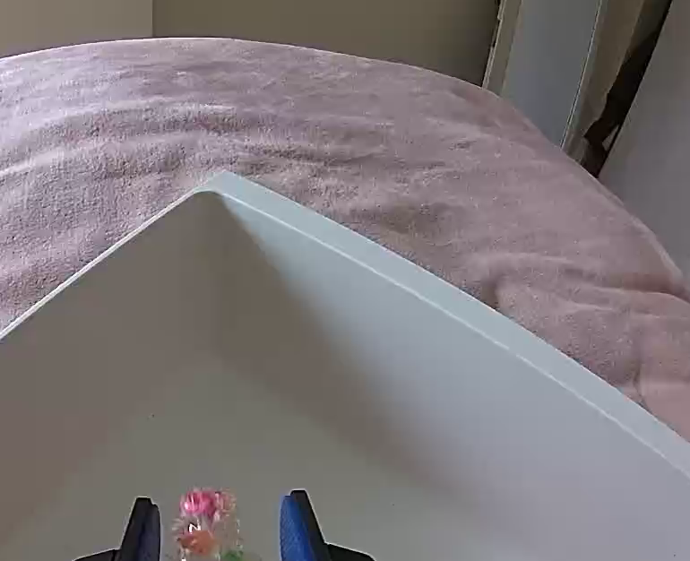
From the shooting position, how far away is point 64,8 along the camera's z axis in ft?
2.772

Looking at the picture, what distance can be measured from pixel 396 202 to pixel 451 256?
5.7 centimetres

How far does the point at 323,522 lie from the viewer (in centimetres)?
21.5

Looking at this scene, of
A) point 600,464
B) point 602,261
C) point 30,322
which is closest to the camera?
point 30,322

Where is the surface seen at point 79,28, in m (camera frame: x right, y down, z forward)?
(-0.464, -0.504, 0.883)

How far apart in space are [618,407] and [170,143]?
322mm

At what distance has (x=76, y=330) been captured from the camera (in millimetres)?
164

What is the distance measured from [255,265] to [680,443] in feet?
0.570

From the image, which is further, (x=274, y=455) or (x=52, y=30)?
(x=52, y=30)

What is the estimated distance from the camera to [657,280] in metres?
0.396

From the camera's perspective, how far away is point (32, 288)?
25.8 centimetres

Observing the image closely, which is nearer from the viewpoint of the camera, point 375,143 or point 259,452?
point 259,452

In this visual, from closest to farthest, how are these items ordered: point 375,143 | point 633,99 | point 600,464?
point 600,464 → point 375,143 → point 633,99

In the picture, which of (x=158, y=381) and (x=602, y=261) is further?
(x=602, y=261)

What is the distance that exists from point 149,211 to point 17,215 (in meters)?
0.084

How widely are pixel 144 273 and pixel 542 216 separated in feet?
1.082

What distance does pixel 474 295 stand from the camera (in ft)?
1.097

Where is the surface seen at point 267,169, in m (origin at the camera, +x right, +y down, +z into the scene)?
(-0.050, -0.076, 0.369)

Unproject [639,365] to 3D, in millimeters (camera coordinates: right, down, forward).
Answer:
(197, 45, 324)

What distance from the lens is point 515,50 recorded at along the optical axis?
1311 millimetres

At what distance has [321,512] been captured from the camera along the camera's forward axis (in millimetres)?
218

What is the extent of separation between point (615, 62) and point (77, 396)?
1780 millimetres

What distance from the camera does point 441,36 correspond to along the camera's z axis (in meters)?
1.267
